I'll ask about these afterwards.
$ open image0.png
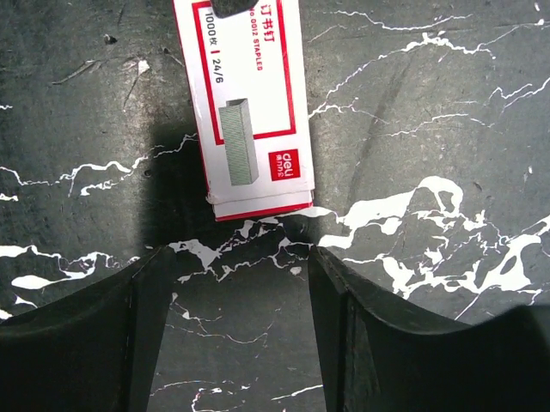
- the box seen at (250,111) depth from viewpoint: 4.8 inches
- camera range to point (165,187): 5.6 inches
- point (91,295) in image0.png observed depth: 3.6 inches
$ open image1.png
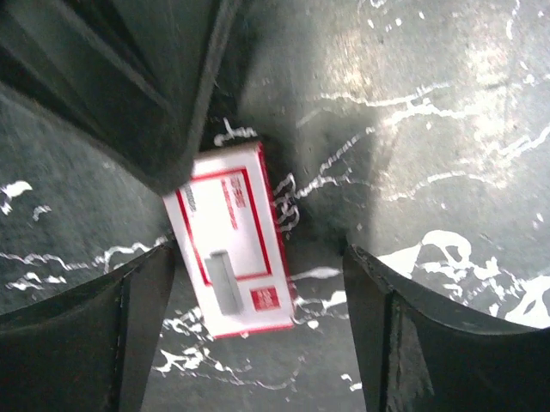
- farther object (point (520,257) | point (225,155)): Point (520,257)
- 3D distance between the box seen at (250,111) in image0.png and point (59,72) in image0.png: 2.7 inches
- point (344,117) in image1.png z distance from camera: 5.4 inches
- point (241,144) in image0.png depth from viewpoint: 5.0 inches
